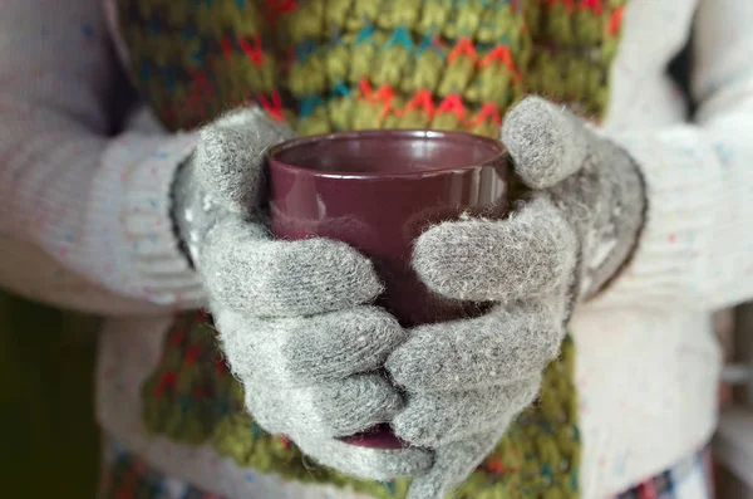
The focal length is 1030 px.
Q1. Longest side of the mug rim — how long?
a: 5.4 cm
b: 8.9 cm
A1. b

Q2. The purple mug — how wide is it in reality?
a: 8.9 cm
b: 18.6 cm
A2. a

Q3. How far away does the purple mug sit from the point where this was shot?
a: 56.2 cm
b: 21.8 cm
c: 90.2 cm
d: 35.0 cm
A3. d

